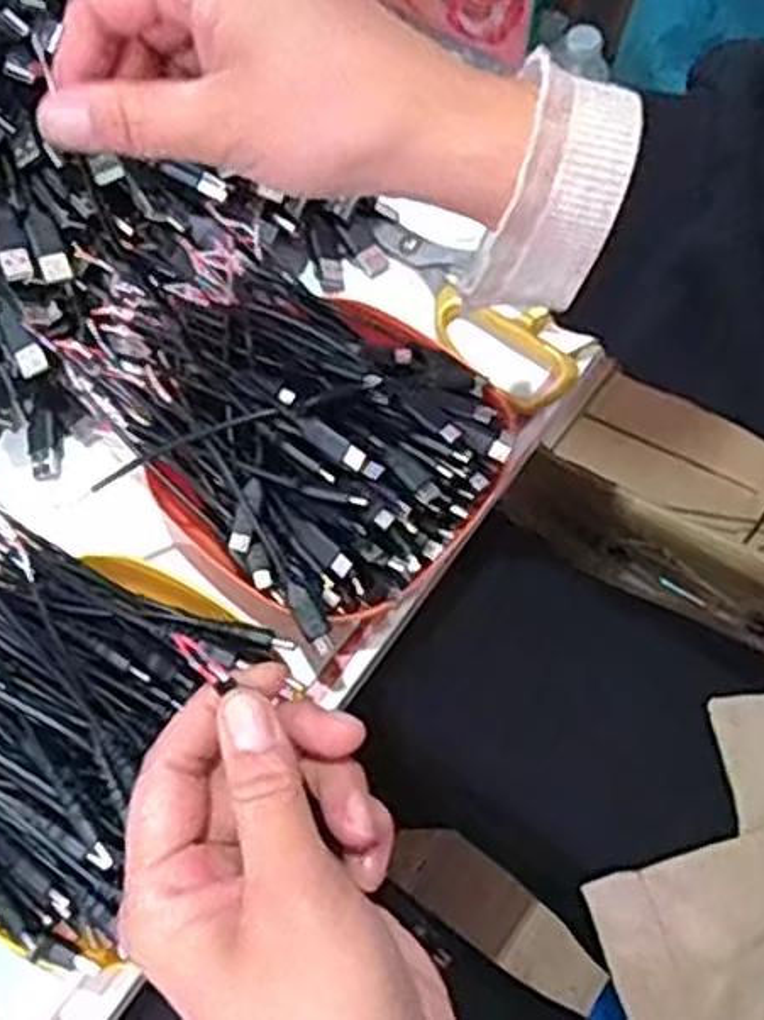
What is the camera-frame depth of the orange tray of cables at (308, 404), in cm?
44.5
